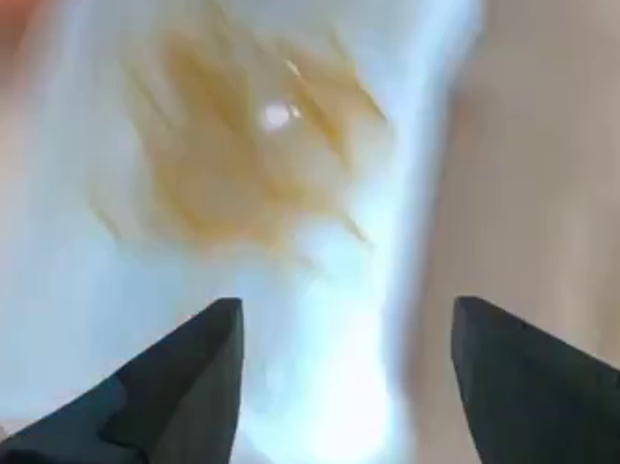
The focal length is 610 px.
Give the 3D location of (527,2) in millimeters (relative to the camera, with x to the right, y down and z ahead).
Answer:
(110, -116, 305)

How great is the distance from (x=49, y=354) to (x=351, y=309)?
0.442ft

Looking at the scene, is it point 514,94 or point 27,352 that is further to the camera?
point 514,94

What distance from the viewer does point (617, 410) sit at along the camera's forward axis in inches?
2.59

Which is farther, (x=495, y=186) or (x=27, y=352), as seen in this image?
(x=495, y=186)

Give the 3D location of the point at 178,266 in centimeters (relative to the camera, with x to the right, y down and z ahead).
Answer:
(-5.8, 1.5, 26.9)

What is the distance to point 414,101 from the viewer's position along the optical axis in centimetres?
28.4

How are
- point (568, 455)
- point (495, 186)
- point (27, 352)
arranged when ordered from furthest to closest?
point (495, 186)
point (27, 352)
point (568, 455)

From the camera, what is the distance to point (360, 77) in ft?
0.939

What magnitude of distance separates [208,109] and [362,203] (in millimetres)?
83

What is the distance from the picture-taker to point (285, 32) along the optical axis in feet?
0.928

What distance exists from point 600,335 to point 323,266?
0.461 feet

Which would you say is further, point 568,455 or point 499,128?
point 499,128

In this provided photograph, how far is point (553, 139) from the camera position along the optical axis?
301 mm

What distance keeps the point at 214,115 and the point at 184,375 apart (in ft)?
0.709

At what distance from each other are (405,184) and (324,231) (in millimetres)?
45

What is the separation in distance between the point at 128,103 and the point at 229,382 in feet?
0.693

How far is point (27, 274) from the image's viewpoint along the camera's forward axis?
0.875 ft

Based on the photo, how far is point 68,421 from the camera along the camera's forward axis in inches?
2.46

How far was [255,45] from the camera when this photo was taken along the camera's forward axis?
281 millimetres

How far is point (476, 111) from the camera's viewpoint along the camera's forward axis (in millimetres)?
298

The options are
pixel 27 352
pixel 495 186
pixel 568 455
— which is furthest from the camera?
pixel 495 186

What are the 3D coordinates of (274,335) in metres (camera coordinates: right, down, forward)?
(-0.016, 0.046, 0.272)
